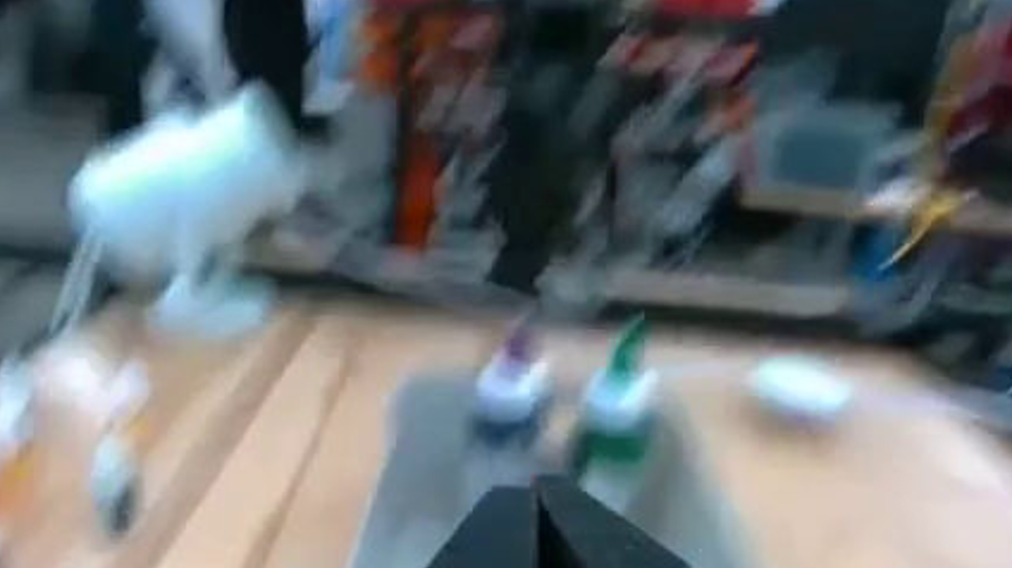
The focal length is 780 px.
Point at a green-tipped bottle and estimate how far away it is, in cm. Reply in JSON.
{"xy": [614, 430], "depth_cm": 33.7}
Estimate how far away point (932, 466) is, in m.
0.517
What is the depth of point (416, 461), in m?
0.367
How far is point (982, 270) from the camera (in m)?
3.443
